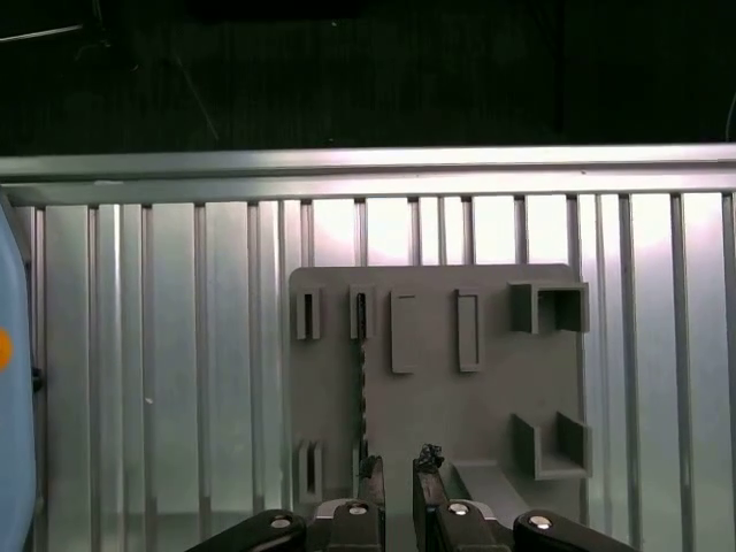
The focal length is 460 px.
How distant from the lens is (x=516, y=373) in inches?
13.01

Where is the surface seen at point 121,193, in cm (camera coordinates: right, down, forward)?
(-18.2, -6.6, 33.6)

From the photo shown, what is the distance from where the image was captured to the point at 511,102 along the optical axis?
3.833 feet

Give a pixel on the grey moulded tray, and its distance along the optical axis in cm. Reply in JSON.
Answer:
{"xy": [496, 378], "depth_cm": 33.0}

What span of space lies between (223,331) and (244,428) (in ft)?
0.24

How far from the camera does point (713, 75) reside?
3.902 feet

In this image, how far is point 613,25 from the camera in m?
1.18

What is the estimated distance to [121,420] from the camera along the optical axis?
33.3cm

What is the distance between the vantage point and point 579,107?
46.20 inches

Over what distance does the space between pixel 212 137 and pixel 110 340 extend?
941 mm

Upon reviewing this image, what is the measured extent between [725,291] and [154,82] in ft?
4.14

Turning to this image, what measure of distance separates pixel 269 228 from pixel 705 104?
1.35m

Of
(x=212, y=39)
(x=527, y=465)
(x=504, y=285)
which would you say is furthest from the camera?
(x=212, y=39)

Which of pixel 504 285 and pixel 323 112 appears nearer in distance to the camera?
pixel 504 285

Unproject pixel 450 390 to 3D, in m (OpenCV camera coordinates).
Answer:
(0.061, 0.078, 0.329)

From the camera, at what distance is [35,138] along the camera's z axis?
3.794 ft

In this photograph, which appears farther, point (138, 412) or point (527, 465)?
point (138, 412)

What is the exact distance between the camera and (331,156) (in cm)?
33.8
